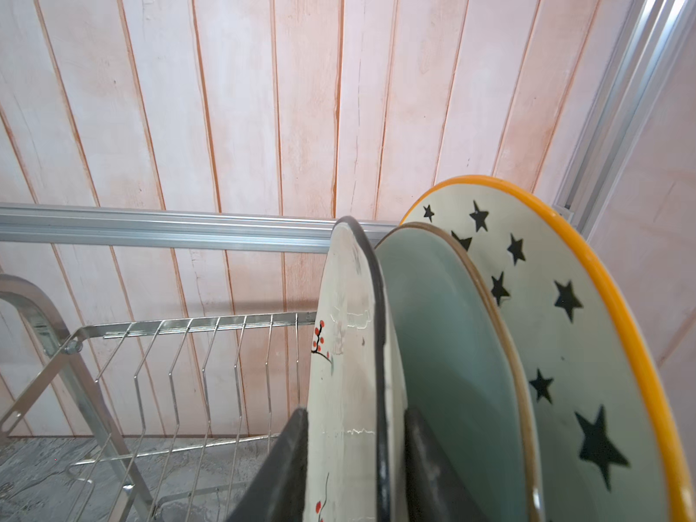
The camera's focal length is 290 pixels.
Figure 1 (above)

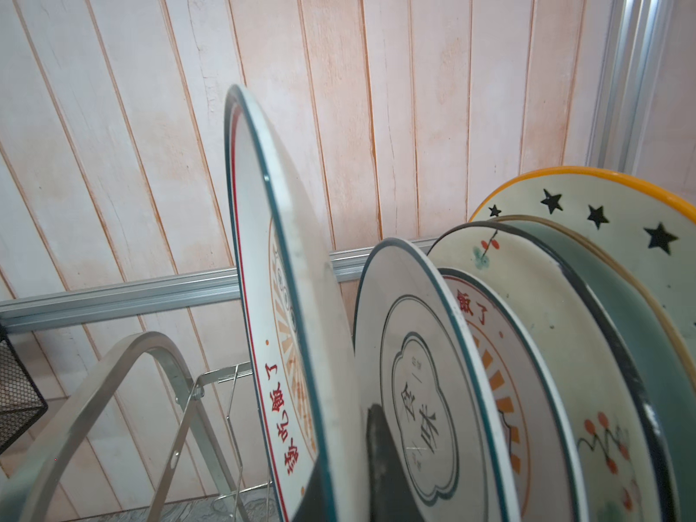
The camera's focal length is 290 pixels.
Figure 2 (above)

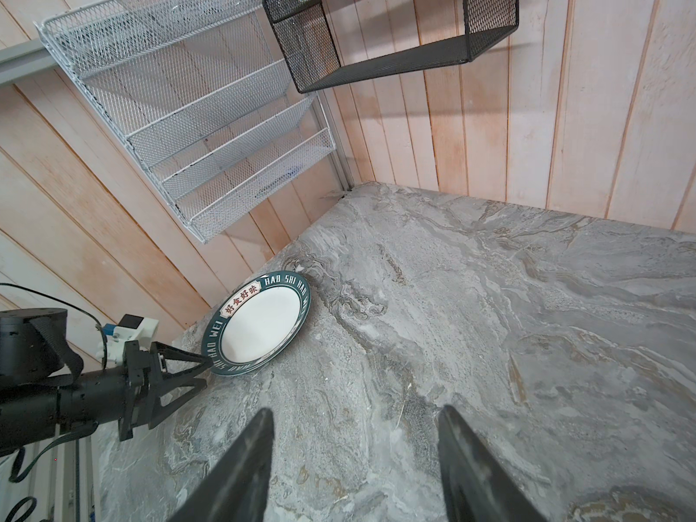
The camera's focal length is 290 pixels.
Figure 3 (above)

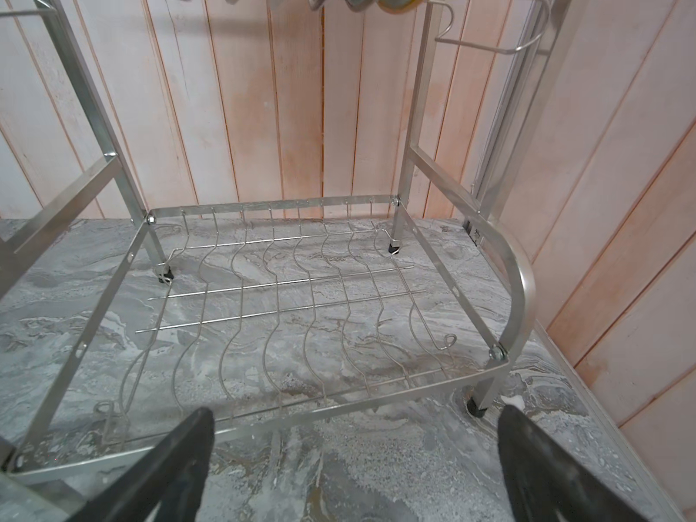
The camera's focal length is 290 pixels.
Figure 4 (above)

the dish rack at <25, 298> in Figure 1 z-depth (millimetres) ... 200
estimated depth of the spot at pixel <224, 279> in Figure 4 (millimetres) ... 378
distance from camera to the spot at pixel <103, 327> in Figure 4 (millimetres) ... 317
